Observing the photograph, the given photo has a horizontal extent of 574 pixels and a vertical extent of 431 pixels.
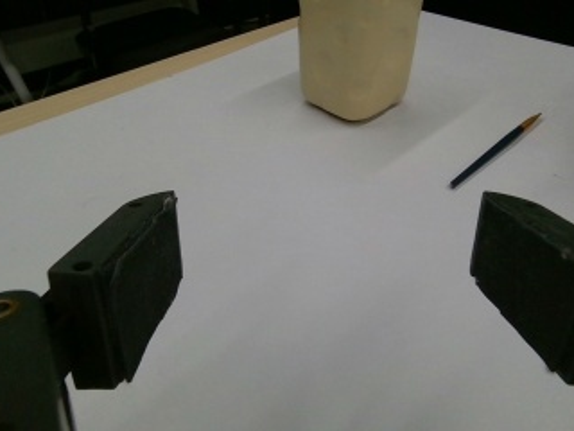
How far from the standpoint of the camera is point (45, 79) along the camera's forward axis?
157.7cm

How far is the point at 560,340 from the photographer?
2.86 inches

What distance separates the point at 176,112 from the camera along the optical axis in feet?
1.27

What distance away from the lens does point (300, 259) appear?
0.24 meters

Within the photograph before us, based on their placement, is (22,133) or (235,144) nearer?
(235,144)

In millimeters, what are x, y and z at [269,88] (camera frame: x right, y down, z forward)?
(-18, -135, 416)

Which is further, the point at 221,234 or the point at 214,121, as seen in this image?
the point at 214,121

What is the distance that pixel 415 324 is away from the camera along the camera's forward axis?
0.675ft

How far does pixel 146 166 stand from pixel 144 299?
0.26 meters

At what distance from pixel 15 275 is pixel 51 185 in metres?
0.09

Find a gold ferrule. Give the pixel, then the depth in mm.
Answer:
[530,121], 337 mm

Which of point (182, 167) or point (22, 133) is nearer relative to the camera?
point (182, 167)

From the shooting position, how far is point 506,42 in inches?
19.43

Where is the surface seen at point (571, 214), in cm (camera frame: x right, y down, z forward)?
(19.6, -0.1, 25.9)

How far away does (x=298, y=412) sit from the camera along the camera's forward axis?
17.7cm

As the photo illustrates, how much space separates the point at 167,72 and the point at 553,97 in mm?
445

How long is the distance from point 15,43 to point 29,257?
4.948 feet

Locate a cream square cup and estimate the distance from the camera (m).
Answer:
(359, 56), 0.309 m

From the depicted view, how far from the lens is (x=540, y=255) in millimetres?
77
